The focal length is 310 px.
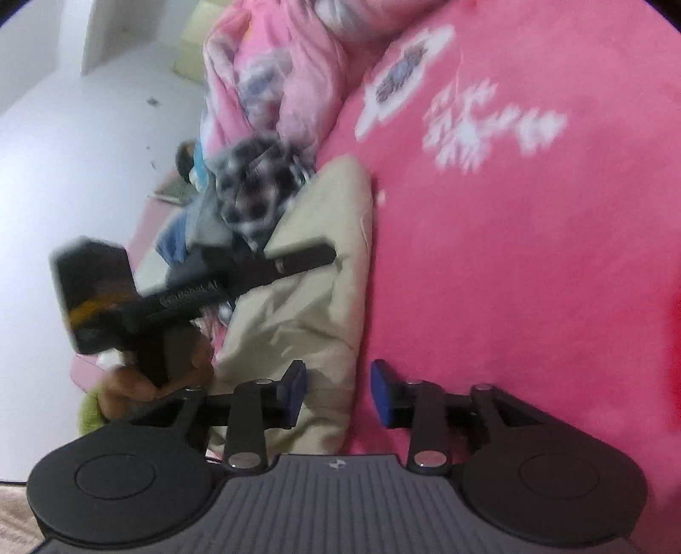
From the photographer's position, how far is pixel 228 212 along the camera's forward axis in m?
0.63

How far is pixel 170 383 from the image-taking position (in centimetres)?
19.4

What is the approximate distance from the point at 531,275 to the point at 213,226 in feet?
2.25

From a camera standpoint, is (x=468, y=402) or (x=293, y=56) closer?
(x=468, y=402)

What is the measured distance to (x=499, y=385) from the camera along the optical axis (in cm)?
9.7

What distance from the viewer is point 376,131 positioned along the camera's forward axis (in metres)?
0.38

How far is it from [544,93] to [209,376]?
28.6cm

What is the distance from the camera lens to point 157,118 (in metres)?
1.71

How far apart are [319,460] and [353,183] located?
23.6 cm

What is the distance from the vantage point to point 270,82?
731 millimetres

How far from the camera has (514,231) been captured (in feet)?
0.39

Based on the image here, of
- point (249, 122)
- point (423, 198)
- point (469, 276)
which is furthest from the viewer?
point (249, 122)

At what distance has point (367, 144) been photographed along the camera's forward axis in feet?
1.29

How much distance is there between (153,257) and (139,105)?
1.33m

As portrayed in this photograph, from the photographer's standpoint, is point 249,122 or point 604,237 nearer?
point 604,237

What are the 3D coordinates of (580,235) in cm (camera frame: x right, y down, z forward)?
(8.4, -2.0, 8.8)

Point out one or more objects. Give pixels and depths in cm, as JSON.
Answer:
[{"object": "checked cloth", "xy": [256, 188], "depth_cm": 60.2}, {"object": "blanket", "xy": [532, 256], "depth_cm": 10.6}]

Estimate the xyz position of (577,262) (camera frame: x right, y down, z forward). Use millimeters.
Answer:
(80, -10, 86)
